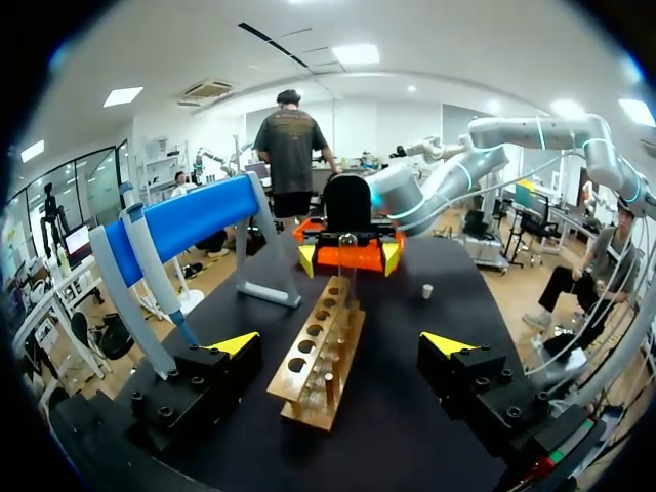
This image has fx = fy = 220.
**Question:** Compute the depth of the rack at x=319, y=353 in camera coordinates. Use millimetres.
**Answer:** Estimated at 243 mm.

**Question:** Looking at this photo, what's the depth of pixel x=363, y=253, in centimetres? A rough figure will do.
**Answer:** Pixel x=363, y=253 sits about 55 cm away.

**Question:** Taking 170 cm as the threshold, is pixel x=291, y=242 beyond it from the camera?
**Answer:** no

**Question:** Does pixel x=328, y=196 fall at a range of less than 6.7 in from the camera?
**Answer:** no

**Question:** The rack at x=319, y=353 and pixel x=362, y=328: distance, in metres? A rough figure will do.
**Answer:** Best guess: 0.16 m.

